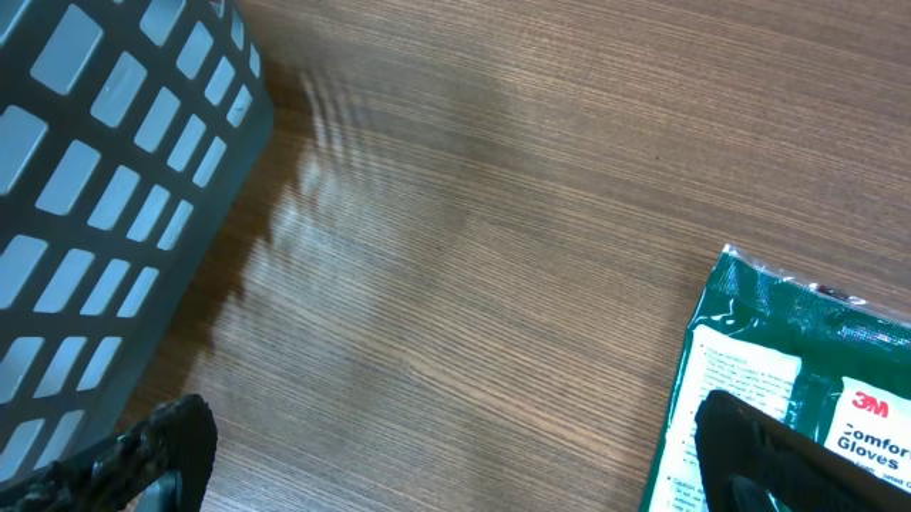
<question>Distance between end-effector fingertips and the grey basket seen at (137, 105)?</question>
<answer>17.9cm</answer>
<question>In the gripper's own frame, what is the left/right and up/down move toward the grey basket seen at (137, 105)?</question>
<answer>12.6cm left, 4.6cm up</answer>
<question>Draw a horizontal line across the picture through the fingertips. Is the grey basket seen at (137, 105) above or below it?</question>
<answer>above</answer>
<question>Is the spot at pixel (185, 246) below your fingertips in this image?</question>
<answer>no</answer>
